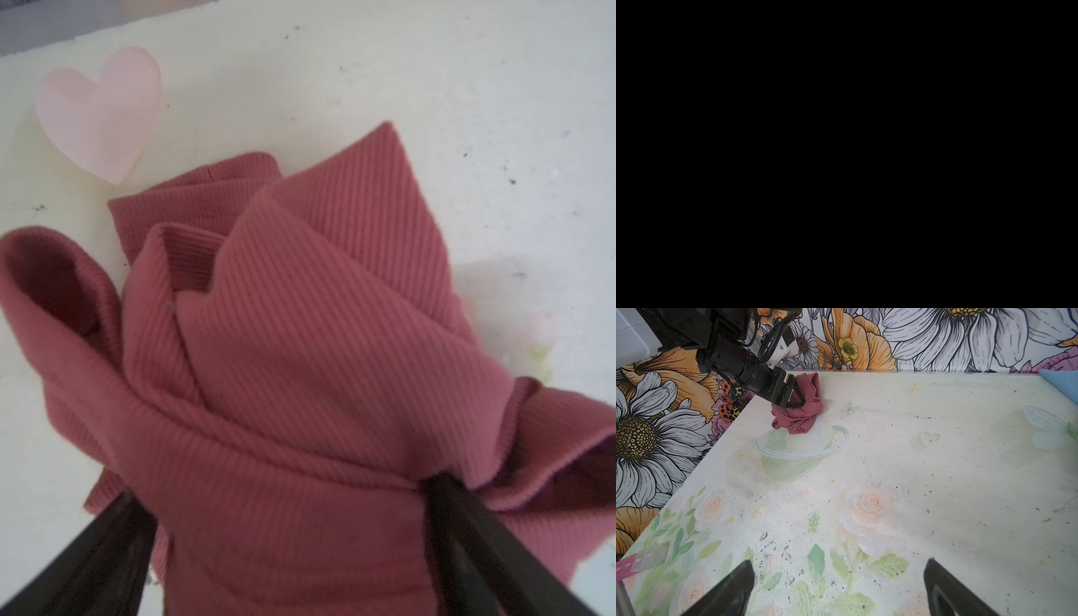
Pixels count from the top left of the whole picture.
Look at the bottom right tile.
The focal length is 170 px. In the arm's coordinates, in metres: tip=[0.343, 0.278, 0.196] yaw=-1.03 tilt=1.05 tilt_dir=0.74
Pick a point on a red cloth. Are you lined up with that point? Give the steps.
Red cloth: pixel (801, 416)
Where the gripper would land if lowered vertically: (880, 576)
Error right in the picture: about -0.143 m
Error up in the picture: about 0.318 m
Picture right, in the arm's axes = (cos(yaw), sin(yaw)) = (cos(-1.03), sin(-1.03)) = (0.515, -0.857)
Picture up, in the arm's axes = (-sin(yaw), cos(yaw)) = (0.857, 0.515)
Move = error right * picture right + error up * picture up = -0.143 * (0.515, -0.857) + 0.318 * (0.857, 0.515) = (0.199, 0.286) m
Goal = tip + move = (0.343, 0.278) + (0.199, 0.286) = (0.542, 0.564) m
Length of the move = sqrt(0.199^2 + 0.286^2) = 0.348 m
Lined up (within 0.02 m)? 0.348 >= 0.02, so no
